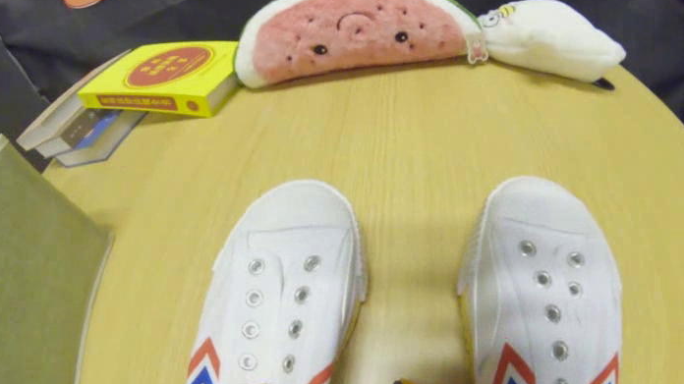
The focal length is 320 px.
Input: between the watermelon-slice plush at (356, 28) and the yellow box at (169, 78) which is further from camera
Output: The yellow box, by depth.
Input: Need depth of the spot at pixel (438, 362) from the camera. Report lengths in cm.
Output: 13 cm, roughly.
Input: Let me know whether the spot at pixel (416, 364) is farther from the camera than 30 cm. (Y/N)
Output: N
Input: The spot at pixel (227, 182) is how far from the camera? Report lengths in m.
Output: 0.28 m from the camera.
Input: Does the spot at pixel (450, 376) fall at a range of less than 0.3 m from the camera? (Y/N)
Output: Y
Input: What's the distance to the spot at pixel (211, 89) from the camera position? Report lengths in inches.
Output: Maybe 14 in.
